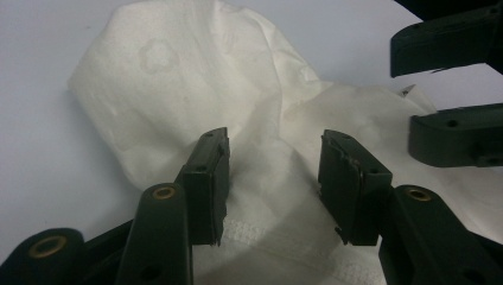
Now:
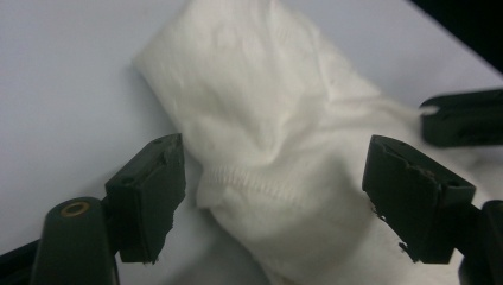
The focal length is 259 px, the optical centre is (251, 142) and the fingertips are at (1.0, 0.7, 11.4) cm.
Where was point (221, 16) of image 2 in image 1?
[149, 30]
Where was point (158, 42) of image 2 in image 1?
[84, 68]
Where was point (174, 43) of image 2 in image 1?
[100, 68]
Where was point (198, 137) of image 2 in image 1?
[138, 167]
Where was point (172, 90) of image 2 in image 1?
[106, 120]
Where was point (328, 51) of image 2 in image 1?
[283, 49]
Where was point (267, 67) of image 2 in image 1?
[210, 80]
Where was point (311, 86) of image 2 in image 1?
[266, 90]
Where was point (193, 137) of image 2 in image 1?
[133, 167]
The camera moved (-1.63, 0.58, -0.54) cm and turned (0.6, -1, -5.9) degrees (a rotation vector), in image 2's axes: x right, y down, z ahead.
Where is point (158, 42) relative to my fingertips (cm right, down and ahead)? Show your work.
In image 1: (84, 68)
Lens distortion: small
Corrected for the turn = (84, 68) rotated by (-0.6, 1, 5.9) degrees = (99, 55)
Parallax in x = 99 - 158 = -59 px
Pixels from centre = 99 - 251 = -152 px
Depth = (focal length * move right - pixels from centre * move ahead) / parallax = (259 * (-1.63) - (-152) * (-0.54)) / (-59) = (-422.17 - 82.08) / (-59) = -504.25 / (-59) = 8.5 cm
Right of the camera = (x - centre x) * depth / focal length = (158 - 251) * 8.5 / 259 = -3.1 cm
Down from the camera = (y - centre y) * depth / focal length = (42 - 142) * 8.5 / 259 = -3.3 cm
Offset = (right, down, depth) - fingertips = (-3.1, -3.3, 8.5) - (1.0, 0.7, 11.4) = (-4.1, -4.0, -2.9) cm
If I closed now, would that point be between the fingertips? no
